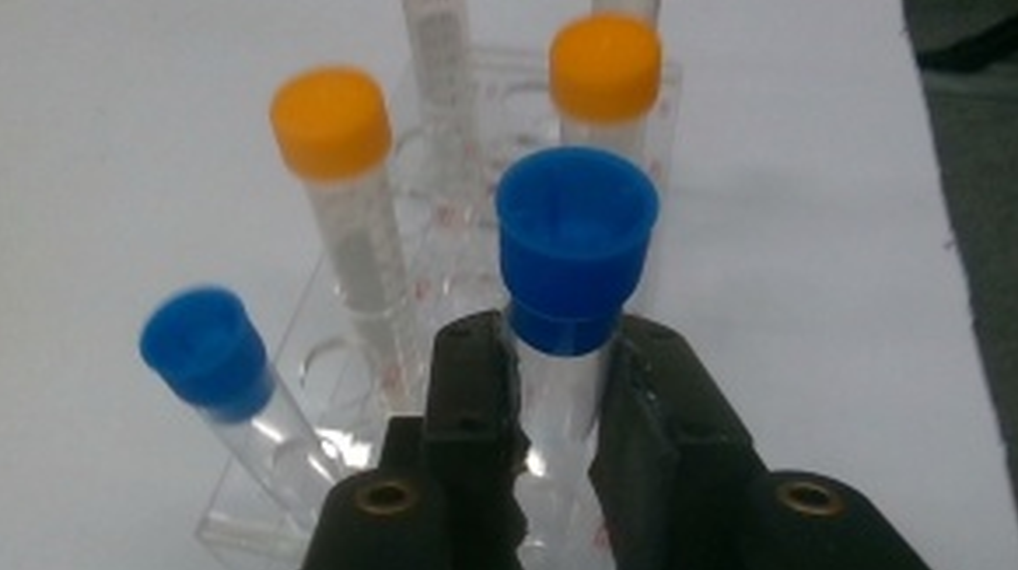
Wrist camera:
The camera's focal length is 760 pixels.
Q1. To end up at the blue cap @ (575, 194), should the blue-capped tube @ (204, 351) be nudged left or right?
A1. right

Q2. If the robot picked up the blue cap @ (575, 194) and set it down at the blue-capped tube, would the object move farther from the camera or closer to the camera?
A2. farther

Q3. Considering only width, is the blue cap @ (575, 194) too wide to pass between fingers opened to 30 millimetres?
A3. no

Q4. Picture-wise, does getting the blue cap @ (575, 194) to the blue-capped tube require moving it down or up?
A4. down

